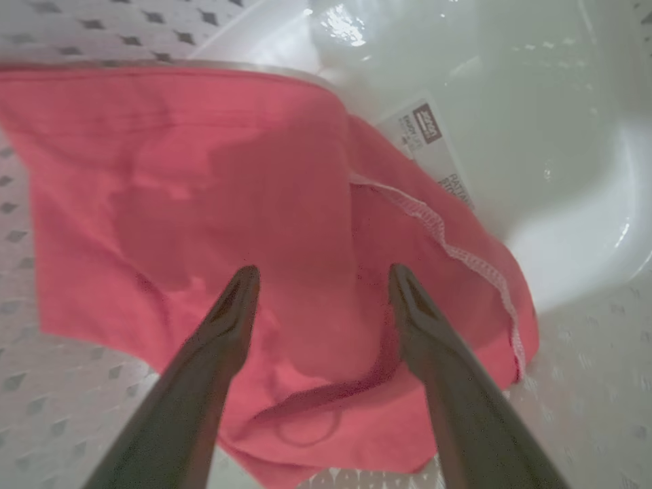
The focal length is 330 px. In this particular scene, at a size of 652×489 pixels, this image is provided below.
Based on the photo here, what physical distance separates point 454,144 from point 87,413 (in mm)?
237

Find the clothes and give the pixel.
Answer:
(173, 189)

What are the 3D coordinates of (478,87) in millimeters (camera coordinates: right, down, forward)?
(72, -75, 153)

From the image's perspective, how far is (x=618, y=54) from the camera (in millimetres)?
143

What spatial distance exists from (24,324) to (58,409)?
1.83 inches

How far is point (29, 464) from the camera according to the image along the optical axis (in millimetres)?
150

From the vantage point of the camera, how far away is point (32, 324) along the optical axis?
0.538 feet

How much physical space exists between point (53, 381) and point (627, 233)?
12.26 inches

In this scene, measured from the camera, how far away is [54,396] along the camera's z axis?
16.7cm

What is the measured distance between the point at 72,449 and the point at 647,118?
32.7 cm

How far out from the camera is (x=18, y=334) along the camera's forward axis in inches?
6.23

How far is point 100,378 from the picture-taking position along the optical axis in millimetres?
187

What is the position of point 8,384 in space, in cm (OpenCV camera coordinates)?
(-14.7, 6.5, 15.2)

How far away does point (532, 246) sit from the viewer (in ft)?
0.59

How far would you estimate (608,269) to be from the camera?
0.588ft

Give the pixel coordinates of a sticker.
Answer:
(424, 132)
